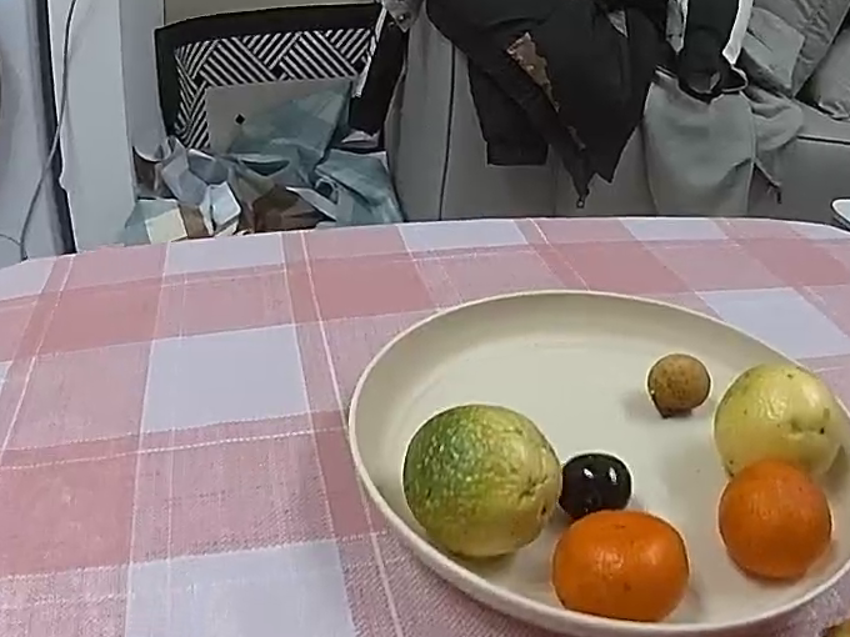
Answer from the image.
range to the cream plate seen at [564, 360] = 34 centimetres
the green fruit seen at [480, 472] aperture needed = 5 centimetres
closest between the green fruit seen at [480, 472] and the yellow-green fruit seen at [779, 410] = the green fruit
